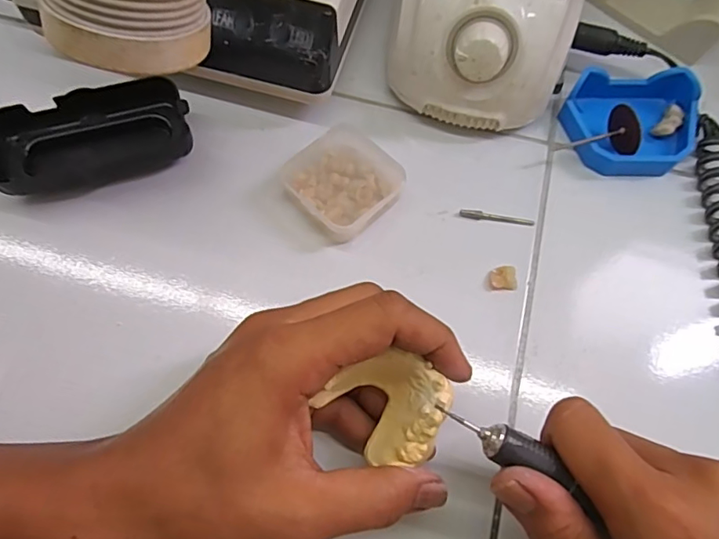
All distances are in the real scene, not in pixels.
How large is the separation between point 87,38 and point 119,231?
13.1 cm

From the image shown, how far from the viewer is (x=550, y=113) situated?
0.339 meters

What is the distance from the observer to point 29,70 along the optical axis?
411 mm

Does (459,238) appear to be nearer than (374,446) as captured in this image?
No

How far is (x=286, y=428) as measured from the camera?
200mm

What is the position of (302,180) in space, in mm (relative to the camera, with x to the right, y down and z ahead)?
(-34, -52, 307)

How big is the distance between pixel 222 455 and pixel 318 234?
14.6 centimetres

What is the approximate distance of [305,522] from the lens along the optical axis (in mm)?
192

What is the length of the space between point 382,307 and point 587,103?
0.224m

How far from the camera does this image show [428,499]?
0.725 feet

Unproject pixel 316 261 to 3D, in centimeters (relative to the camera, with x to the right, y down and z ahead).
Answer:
(-2.5, -0.5, 29.7)

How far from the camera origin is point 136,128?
1.067 feet

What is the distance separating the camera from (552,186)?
1.054 ft

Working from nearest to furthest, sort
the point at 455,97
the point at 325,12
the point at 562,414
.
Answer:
1. the point at 562,414
2. the point at 325,12
3. the point at 455,97

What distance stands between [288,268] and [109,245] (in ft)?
0.336

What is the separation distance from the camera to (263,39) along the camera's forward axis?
0.286 m

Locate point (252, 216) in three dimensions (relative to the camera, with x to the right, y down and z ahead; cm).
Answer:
(-6.2, -3.1, 30.7)

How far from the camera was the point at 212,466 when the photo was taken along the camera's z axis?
0.188 m

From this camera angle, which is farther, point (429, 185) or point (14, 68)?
point (14, 68)

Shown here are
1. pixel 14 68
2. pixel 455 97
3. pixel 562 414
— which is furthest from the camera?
pixel 14 68

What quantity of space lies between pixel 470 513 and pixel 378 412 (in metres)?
0.067

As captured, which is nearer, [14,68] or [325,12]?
[325,12]

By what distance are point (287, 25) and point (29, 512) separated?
0.821 feet
